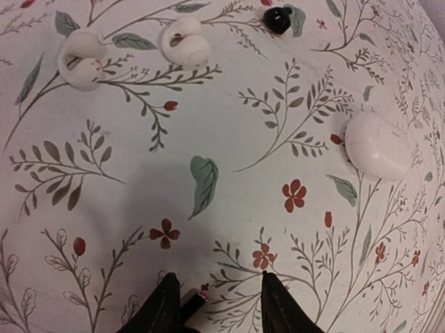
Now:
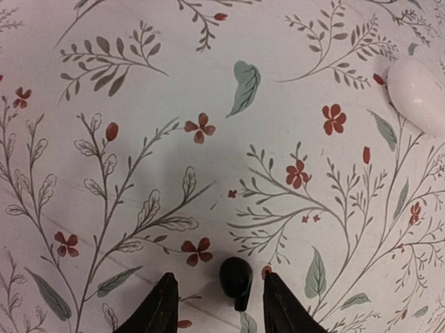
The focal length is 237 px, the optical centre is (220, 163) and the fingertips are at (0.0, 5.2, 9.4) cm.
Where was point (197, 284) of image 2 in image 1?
out of view
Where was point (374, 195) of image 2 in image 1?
[339, 252]
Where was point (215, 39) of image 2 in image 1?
[168, 135]
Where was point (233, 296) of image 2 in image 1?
out of view
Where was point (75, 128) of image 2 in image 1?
[42, 244]
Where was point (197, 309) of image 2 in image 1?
out of view
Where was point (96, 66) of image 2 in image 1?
[49, 177]
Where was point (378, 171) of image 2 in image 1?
[341, 229]
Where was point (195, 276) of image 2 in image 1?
out of view
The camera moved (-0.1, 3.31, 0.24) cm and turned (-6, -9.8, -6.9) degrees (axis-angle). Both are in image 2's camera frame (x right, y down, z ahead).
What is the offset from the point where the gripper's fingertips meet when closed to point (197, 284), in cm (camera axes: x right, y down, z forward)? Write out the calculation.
In image 1: out of view, so can't triangulate
Depth by eye ~ 10.1 cm
Right of the camera ~ -1.1 cm
Down from the camera ~ 5.7 cm
Offset = (right, down, depth) - fingertips = (-1.1, 5.7, 10.1) - (0.0, 5.2, 9.4) = (-1.1, 0.5, 0.7) cm
Would closing now pinch that exact spot? yes
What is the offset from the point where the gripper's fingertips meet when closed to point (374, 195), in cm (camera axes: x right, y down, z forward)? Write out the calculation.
In image 1: (339, 252)
Lens distortion: too large to triangulate
Depth by eye ~ 11.6 cm
Right of the camera ~ 8.8 cm
Down from the camera ~ 1.9 cm
Offset = (right, down, depth) - fingertips = (8.8, 1.9, 11.6) - (0.0, 5.2, 9.4) = (8.8, -3.3, 2.2) cm
Would closing now pinch that exact spot? no
